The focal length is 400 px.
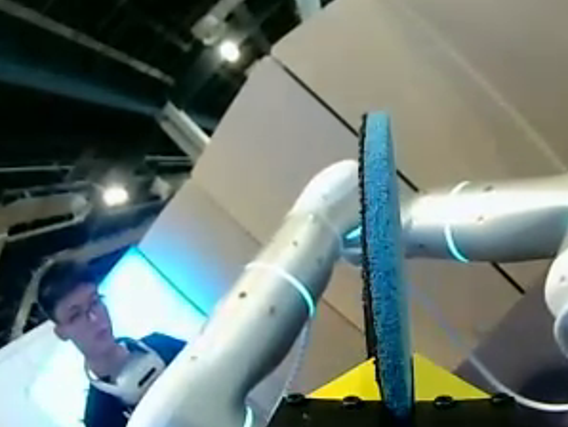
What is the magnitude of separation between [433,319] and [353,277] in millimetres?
446

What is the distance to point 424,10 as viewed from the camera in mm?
1657

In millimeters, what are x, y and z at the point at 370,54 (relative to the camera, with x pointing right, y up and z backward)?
(358, 713, -1666)

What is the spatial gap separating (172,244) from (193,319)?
42.3cm

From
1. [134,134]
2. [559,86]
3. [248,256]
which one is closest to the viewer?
[559,86]

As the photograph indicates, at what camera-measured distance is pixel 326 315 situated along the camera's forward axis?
6.841 ft

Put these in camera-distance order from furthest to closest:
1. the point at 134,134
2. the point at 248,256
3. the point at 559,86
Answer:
1. the point at 134,134
2. the point at 248,256
3. the point at 559,86

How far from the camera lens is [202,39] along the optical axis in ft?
20.471

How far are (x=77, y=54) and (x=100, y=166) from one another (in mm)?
2122

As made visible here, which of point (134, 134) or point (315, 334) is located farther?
point (134, 134)

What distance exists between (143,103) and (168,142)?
3.400 feet

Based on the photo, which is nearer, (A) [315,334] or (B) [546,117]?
(B) [546,117]

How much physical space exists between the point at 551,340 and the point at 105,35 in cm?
615.2

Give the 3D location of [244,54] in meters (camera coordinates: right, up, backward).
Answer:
(-0.781, 2.661, -6.488)

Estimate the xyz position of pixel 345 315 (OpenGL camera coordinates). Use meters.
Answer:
(0.313, -0.540, -2.064)

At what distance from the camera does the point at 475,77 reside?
1.670m

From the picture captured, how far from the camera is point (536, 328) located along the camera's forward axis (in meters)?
0.732

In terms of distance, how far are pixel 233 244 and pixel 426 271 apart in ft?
3.222

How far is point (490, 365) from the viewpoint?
2.605ft

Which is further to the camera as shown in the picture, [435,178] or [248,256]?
[248,256]

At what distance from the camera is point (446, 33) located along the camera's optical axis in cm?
165.7

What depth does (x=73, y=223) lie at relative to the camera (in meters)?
6.742

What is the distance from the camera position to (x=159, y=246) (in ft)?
6.961
